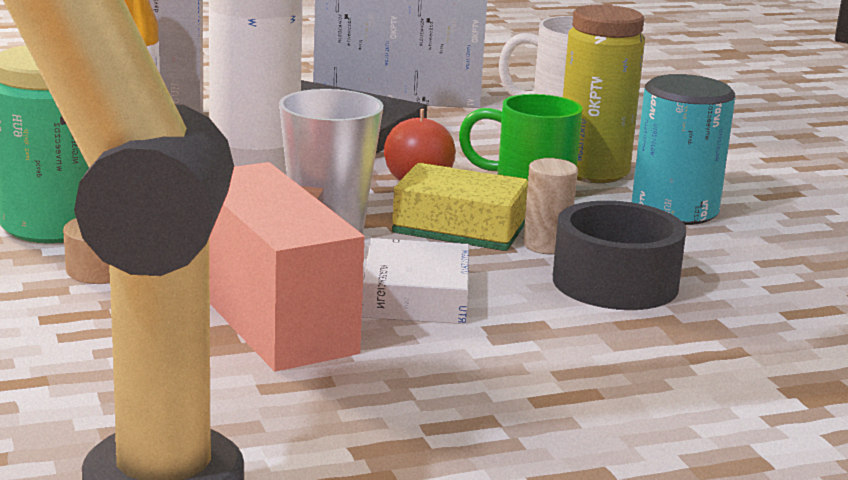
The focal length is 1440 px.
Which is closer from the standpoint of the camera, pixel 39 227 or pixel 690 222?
pixel 39 227

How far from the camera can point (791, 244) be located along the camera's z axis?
3.814ft

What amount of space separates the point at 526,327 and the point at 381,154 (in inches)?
14.35

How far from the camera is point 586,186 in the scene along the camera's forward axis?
1.264m

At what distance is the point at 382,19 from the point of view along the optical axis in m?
1.424

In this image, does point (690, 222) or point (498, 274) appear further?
point (690, 222)

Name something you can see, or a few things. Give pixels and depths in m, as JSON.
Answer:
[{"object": "cylinder", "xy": [547, 201], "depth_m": 1.100}, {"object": "can", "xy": [683, 146], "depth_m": 1.160}]

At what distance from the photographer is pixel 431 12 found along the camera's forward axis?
4.664ft

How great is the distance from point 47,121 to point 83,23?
0.424 m

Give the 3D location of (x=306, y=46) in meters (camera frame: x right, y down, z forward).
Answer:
(-0.134, -0.221, 1.646)

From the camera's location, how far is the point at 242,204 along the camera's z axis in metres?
0.954

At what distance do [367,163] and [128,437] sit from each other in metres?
0.418

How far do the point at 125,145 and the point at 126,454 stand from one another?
168 mm

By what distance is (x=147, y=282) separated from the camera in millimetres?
685

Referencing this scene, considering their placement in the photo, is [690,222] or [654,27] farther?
[654,27]

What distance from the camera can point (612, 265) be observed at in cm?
101.8

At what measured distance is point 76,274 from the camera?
1026 millimetres

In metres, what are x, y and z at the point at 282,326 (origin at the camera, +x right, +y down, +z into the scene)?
(-0.089, 0.054, 0.908)
